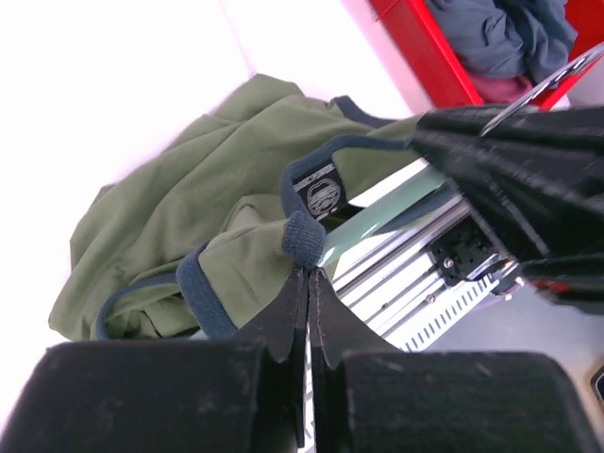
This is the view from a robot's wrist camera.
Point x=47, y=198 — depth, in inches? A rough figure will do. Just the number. 14
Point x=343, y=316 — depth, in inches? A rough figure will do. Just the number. 4
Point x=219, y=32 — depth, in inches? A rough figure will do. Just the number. 16
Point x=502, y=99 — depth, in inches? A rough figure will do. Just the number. 18
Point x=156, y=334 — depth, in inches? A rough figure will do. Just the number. 13
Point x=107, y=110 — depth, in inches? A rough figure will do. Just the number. 14
